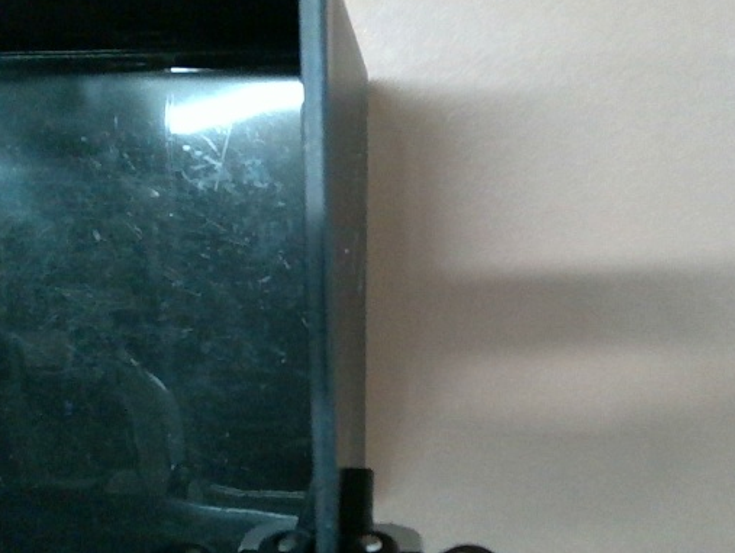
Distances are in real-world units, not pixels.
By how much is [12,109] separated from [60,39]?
3.9 centimetres

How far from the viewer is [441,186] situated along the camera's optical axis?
226 mm

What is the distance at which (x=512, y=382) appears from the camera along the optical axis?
23.3 centimetres

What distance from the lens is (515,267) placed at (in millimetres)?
225

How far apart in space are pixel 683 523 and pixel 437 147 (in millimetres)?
190

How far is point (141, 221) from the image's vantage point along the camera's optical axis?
220 mm

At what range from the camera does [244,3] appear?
6.20 inches

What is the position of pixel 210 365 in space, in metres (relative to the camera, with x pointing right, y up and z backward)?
(-0.063, -0.036, -0.226)

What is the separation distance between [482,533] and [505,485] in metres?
0.026

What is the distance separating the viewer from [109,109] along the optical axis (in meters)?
0.214

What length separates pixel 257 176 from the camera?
21.2cm

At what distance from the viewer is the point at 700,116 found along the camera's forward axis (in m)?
0.205

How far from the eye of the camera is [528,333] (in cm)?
22.9

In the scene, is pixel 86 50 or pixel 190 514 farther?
pixel 190 514

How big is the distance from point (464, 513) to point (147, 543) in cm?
13.8

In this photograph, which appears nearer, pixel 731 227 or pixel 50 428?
pixel 731 227

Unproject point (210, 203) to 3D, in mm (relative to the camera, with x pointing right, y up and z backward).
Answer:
(-59, 27, -216)

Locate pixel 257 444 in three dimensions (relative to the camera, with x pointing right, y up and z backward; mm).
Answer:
(-45, -69, -228)

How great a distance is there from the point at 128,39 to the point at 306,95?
13.7 centimetres

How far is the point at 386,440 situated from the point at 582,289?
4.17 inches

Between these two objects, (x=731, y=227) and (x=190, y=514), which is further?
(x=190, y=514)
